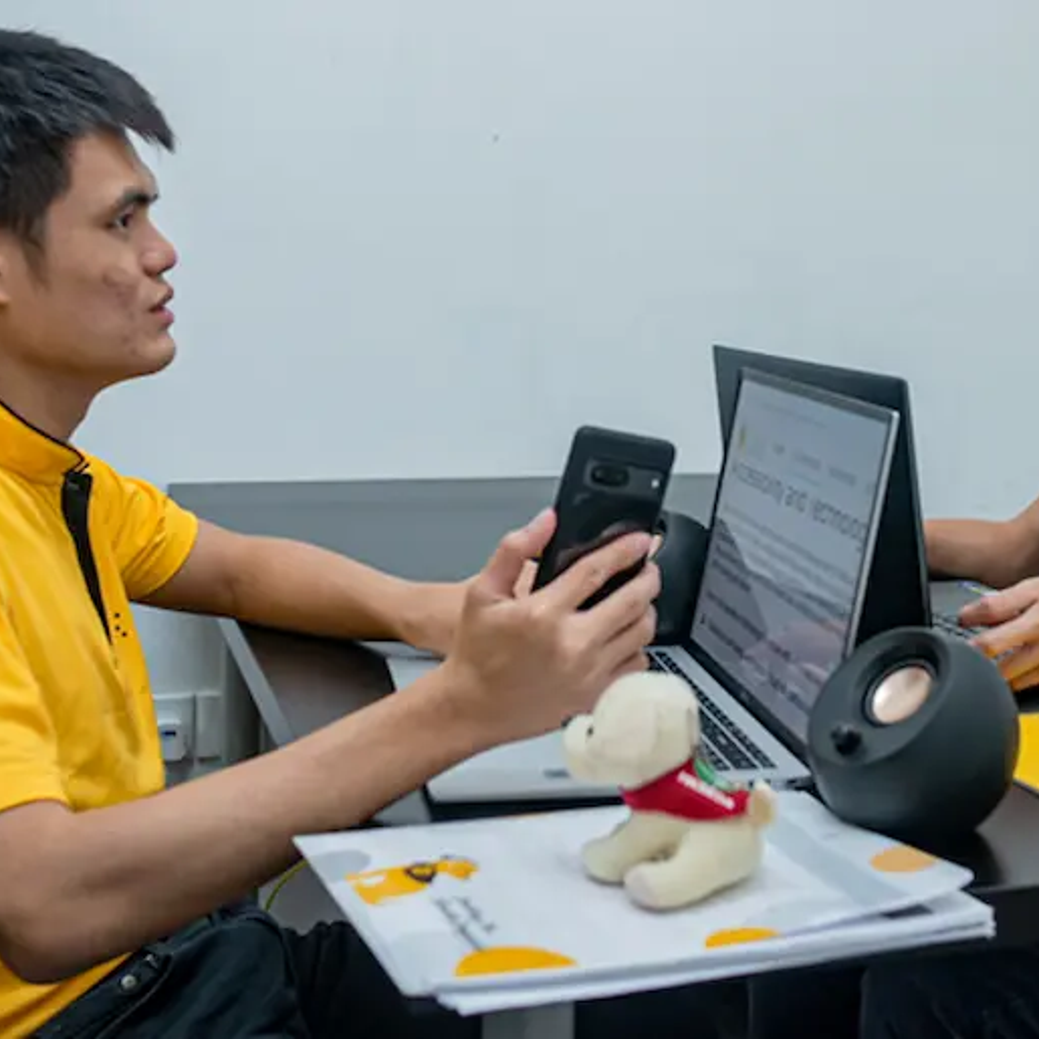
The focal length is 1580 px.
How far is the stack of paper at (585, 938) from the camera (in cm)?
80.1
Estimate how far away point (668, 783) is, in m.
0.827
